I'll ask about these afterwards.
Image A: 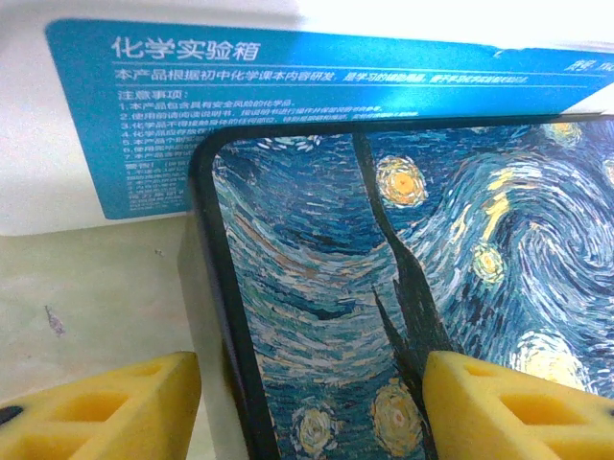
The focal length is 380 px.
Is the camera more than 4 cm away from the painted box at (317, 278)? Yes
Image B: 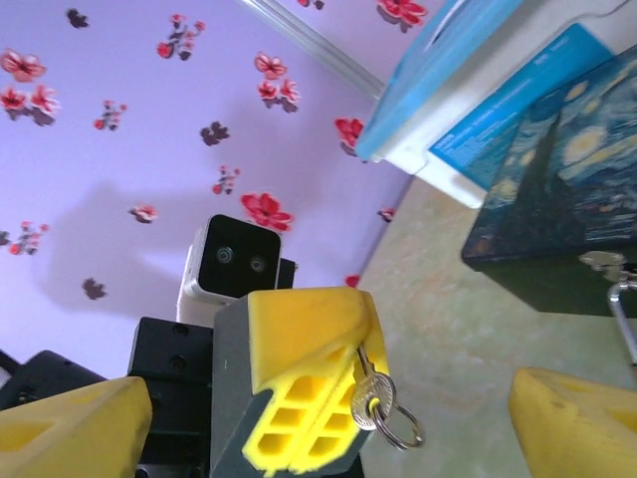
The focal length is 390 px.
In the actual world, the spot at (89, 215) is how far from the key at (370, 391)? I get 74.8 cm.
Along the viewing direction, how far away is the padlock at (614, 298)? About 22.1 cm from the camera.
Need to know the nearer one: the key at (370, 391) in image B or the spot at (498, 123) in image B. I'd say the key at (370, 391) in image B.
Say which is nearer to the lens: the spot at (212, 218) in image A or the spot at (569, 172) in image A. I'd say the spot at (212, 218) in image A.
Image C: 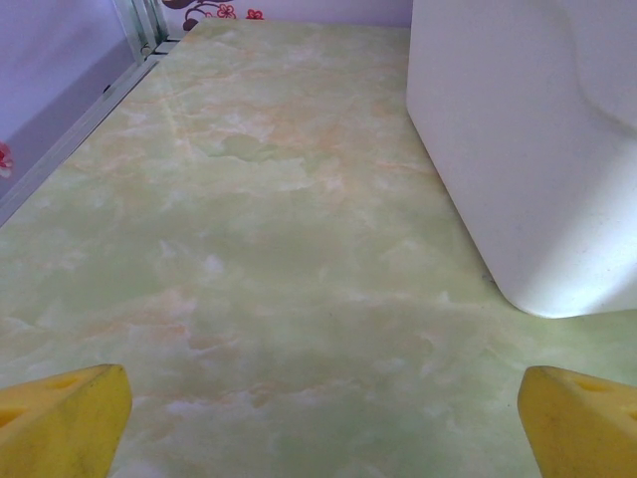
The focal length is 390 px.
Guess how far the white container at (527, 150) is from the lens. About 14.1 cm.
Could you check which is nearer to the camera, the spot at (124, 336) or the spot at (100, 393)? The spot at (100, 393), it seems.
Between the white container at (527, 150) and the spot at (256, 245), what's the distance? Best guess: 13.4 cm.
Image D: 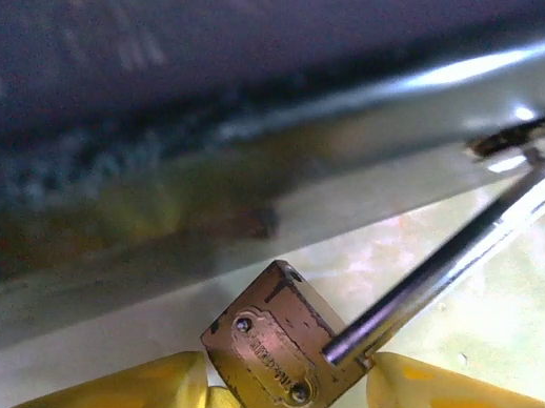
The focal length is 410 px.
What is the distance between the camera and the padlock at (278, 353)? Estimated at 8.3 cm.
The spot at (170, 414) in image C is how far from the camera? 15.5 cm, roughly.
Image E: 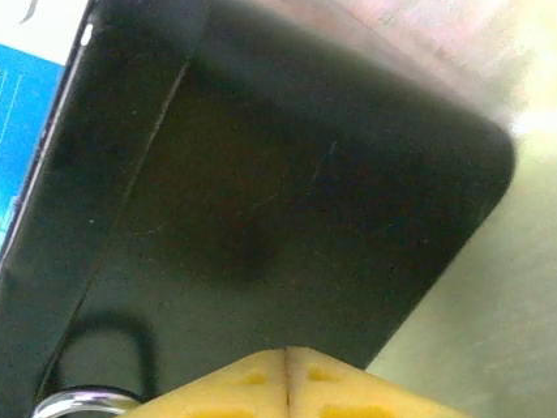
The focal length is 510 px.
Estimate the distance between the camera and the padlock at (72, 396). That's 10.2 cm.
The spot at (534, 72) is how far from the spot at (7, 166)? Roughly 25.0 cm.
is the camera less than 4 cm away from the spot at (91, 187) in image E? No
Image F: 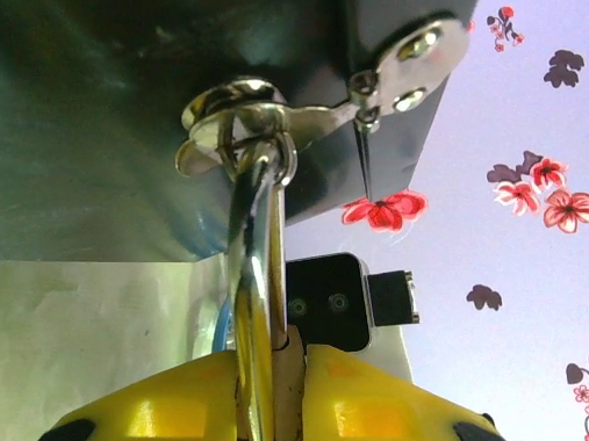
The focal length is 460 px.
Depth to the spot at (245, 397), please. Depth: 7.1 cm.
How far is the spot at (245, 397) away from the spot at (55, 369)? Close to 13.9 cm.
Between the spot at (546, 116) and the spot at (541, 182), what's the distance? Straight line: 9.4 cm.
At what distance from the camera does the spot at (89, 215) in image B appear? 70.4 cm from the camera.
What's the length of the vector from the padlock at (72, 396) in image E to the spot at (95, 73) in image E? About 6.6 cm, straight-line.
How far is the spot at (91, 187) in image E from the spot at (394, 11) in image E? I get 12.0 cm.
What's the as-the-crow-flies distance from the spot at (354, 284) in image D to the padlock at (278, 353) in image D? Around 3.2 cm, point to point.
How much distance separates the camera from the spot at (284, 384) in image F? 8.0 cm.
